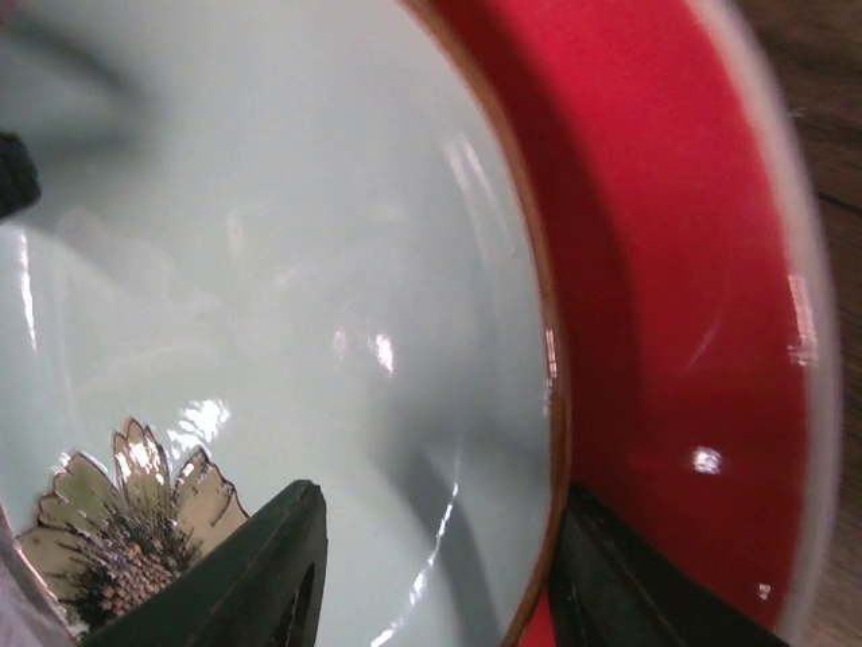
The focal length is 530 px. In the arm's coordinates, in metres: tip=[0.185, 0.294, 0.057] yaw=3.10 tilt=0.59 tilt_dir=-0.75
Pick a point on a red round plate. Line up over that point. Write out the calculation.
Red round plate: pixel (687, 256)
Spot straight below the gripper: (467, 487)
Error right in the image ≈ 0.039 m
Error up in the image ≈ 0.047 m
Image right, in the arm's axes = (cos(yaw), sin(yaw)) = (cos(3.10), sin(3.10)) = (-0.999, 0.042)
Image up, in the arm's axes = (-sin(yaw), cos(yaw)) = (-0.042, -0.999)
Move = error right · image right + error up · image up = 0.039 · (-0.999, 0.042) + 0.047 · (-0.042, -0.999) = (-0.041, -0.045) m
Goal = tip + move = (0.185, 0.294) + (-0.041, -0.045) = (0.144, 0.249) m
Length of the move = √((-0.041)² + (-0.045)²) = 0.061 m
Lined up to begin with (within 0.02 m)? 0.061 ≥ 0.02, so no
